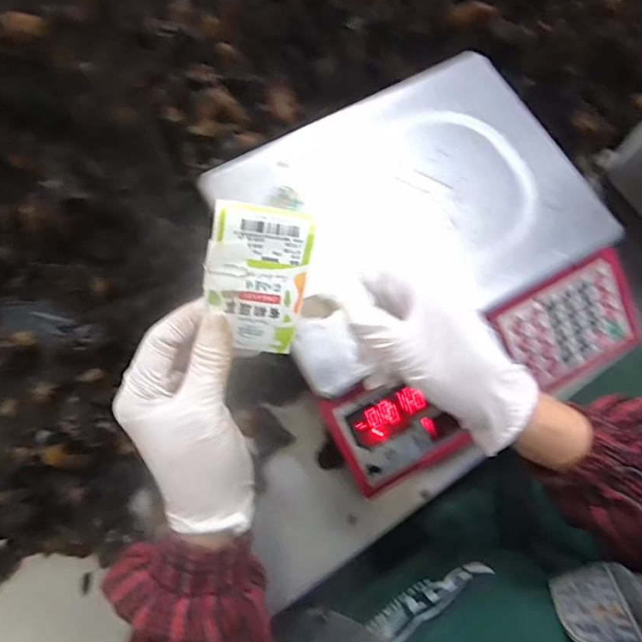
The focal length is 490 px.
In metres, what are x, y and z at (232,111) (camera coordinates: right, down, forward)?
(-0.083, -0.197, 0.470)

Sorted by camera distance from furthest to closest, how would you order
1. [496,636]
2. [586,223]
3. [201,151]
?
1. [201,151]
2. [586,223]
3. [496,636]

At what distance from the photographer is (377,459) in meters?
0.417

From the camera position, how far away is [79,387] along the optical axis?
46.3 cm

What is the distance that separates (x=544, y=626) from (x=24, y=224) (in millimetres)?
538

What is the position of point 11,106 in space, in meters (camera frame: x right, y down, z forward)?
(-0.296, -0.205, 0.480)

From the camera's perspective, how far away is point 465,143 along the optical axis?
441 millimetres

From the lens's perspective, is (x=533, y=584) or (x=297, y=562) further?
(x=297, y=562)

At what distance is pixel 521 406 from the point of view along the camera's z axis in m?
0.269

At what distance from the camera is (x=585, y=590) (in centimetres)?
26.6

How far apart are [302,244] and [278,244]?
0.013 meters

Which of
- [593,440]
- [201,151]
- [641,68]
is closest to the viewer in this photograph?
[593,440]

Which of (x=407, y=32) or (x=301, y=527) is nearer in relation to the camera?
(x=301, y=527)

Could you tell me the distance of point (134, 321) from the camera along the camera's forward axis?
1.580 feet

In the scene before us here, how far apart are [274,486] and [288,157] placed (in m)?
0.298

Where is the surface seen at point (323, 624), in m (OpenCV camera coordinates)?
(0.002, 0.229, 0.369)

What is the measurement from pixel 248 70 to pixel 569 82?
0.338 metres

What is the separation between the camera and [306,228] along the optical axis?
0.263m

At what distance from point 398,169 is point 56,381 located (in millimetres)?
368

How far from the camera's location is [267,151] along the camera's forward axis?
0.442 m

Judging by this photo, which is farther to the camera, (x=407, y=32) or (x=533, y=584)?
(x=407, y=32)

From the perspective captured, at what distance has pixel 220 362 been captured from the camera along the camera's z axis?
271 mm

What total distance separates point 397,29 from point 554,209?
23.3 centimetres
